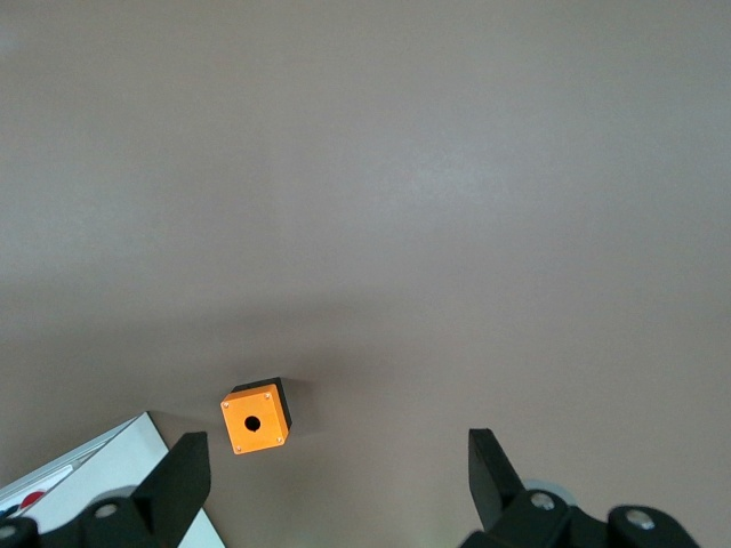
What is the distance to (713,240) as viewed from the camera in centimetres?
62.0

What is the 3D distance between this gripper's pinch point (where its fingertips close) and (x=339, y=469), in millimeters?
561

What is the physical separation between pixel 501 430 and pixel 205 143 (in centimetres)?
60.2

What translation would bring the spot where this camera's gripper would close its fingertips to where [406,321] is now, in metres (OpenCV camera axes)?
(0.065, 0.006, 0.479)

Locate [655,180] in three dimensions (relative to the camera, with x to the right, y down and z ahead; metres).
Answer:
(0.401, -0.133, 0.612)

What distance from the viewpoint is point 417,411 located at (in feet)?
2.160

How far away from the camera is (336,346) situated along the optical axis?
0.650 metres

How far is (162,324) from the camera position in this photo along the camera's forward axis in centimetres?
65.0

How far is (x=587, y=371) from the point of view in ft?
2.118

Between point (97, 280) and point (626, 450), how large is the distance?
0.826 metres

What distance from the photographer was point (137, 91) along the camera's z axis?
613 millimetres

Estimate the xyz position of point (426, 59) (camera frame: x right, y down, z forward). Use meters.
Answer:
(0.080, -0.295, 0.601)

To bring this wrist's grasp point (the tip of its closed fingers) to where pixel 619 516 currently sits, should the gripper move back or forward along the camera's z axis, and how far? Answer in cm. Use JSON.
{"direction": "back", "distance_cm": 6.6}

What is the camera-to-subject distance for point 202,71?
1.997 feet

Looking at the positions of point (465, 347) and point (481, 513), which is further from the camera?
point (465, 347)

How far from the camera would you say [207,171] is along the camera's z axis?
24.58 inches

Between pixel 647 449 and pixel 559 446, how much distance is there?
0.432 feet

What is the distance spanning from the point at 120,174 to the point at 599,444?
0.807 metres

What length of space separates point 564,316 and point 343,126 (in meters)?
0.417

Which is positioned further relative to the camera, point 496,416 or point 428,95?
point 496,416

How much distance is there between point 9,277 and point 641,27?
0.959 metres

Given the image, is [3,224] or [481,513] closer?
[481,513]

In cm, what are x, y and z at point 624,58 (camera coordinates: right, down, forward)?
(34.8, -29.5, 59.5)

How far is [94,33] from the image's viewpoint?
1.988ft

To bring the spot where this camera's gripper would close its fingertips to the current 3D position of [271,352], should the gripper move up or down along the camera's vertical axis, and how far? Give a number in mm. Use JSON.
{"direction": "down", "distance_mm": 53}
